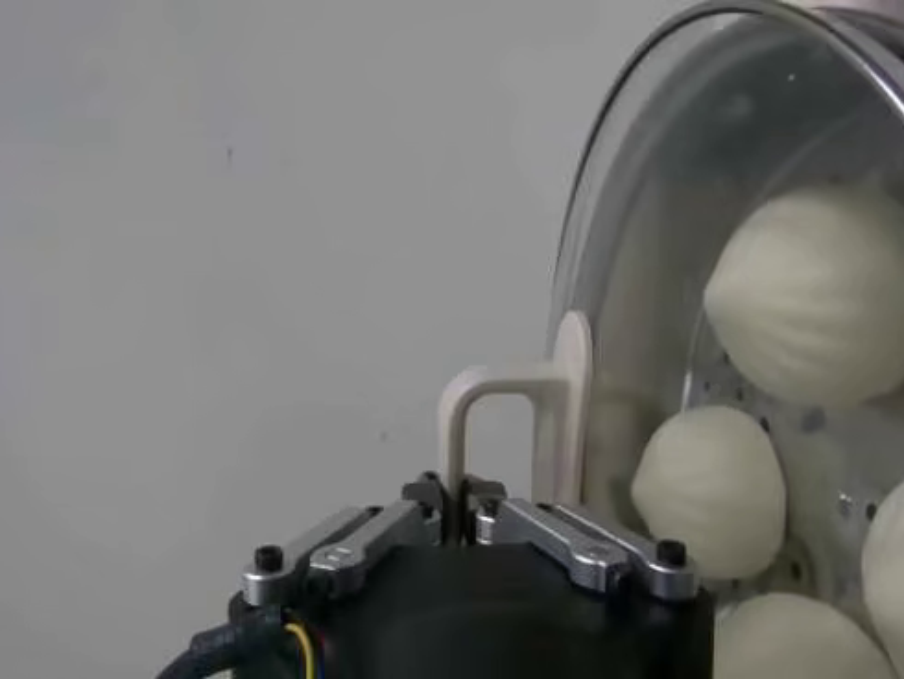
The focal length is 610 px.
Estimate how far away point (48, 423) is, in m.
0.501
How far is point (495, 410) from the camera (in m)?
0.515
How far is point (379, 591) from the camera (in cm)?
13.2
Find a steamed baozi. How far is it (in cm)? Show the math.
Position in the image: (821, 283)
Opposite edges: (820, 187), (820, 405)
Size in the image = 405 - 187 = 218 px
Actual size: about 7.3 cm
Distance from the camera = focal length * actual size / size in the image = 610 * 7.3 / 218 = 20.4 cm
